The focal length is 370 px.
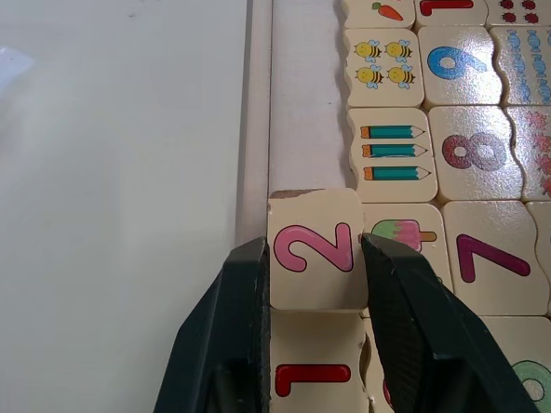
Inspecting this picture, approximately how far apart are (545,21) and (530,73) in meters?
0.027

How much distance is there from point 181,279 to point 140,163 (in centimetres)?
4.6

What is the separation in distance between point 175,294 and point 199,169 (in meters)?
0.043

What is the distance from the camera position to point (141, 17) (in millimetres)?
156

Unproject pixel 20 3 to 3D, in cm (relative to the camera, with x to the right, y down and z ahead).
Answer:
(-11.1, -8.8, 16.0)

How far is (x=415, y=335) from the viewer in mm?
63

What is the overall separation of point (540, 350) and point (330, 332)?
60 millimetres

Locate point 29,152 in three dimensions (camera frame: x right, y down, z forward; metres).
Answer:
(-0.091, -0.020, 0.136)

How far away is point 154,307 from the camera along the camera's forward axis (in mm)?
115

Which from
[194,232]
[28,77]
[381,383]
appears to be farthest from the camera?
[28,77]

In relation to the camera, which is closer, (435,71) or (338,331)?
(338,331)

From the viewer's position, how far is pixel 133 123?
0.138 metres

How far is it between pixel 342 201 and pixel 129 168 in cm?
7.8

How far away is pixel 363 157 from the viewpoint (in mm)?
123

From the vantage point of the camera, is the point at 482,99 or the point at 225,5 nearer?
the point at 482,99

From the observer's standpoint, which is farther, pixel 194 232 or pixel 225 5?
pixel 225 5

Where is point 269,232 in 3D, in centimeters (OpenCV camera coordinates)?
(-0.2, 0.7, 9.9)

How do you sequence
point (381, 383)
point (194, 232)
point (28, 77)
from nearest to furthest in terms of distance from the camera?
point (381, 383) → point (194, 232) → point (28, 77)

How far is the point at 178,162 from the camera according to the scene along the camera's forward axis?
132mm

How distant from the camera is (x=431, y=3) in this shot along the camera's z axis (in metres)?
0.144

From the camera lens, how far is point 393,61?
13.6cm

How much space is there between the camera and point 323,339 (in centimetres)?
10.4

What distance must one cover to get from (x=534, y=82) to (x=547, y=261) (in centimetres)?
6.7
